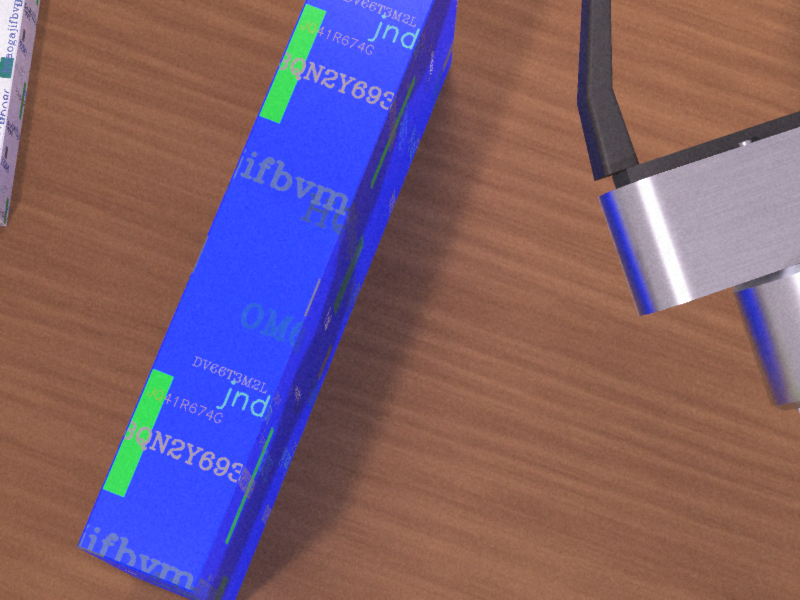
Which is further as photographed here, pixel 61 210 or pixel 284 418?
pixel 61 210

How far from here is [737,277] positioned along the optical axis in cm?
75.8

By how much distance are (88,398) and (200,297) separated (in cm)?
21.2

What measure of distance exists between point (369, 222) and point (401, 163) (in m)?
0.06

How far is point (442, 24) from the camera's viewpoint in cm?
98.0

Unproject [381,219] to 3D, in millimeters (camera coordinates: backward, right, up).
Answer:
(-1050, -9, 40)

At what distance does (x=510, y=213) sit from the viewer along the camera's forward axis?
1091 millimetres

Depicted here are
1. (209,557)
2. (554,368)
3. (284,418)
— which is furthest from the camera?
(554,368)

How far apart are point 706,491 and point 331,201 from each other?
290 mm

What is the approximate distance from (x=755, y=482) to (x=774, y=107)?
198 millimetres

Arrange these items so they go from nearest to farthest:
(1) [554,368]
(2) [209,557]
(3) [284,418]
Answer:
(2) [209,557] → (3) [284,418] → (1) [554,368]

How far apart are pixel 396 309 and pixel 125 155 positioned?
16.3 cm

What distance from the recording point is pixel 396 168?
1026mm

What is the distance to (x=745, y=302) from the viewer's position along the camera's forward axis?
77.6cm

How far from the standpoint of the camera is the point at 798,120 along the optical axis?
0.78 metres

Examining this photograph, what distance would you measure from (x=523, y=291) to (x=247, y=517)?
211 millimetres

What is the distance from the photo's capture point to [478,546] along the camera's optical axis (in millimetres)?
1058

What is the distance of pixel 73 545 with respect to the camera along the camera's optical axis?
105.7 centimetres

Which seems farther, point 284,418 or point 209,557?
point 284,418

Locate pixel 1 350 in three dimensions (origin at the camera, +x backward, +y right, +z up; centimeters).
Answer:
(-107.6, -20.4, -2.6)

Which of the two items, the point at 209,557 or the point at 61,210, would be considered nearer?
the point at 209,557

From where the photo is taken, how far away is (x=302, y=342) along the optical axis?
2.968 feet

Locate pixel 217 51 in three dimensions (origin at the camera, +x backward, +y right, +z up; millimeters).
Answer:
(-1107, -96, 131)
